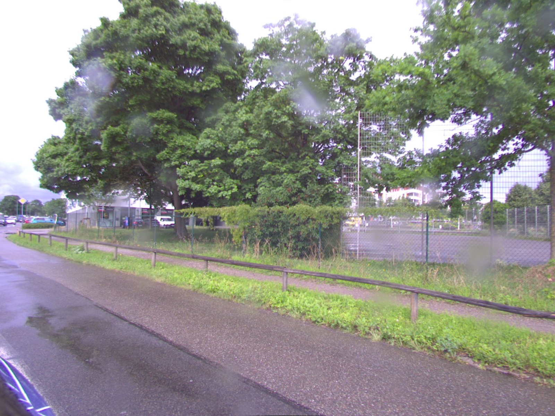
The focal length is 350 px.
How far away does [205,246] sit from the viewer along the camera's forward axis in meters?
19.6

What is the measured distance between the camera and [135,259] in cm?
1211

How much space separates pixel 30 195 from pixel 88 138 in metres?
14.6

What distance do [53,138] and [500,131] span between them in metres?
24.6

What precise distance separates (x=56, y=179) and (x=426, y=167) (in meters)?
21.4

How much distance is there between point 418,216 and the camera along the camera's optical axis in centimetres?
758

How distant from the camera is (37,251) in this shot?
15.8 metres

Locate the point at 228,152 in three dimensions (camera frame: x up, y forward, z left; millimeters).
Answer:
(2685, 17102, 2376)

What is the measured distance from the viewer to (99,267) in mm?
10764

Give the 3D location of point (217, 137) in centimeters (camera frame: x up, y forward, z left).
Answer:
(311, 1576, 268)

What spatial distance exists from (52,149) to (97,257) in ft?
39.1

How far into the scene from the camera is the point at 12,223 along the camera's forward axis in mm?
80369

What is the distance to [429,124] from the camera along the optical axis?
32.9 ft

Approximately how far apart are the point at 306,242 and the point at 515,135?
29.1 feet

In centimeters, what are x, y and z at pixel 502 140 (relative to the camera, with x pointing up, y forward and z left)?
(181, 938, -624)

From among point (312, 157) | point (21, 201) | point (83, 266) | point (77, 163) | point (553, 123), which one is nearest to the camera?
point (553, 123)

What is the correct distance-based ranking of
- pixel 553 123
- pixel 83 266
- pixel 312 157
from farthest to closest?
1. pixel 312 157
2. pixel 83 266
3. pixel 553 123

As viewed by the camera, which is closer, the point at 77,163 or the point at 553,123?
the point at 553,123

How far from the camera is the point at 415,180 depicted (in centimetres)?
940

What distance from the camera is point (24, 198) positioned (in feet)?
93.7

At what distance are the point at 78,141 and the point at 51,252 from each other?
6307 millimetres

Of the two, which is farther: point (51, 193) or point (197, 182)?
point (51, 193)

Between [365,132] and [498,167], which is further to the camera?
[365,132]
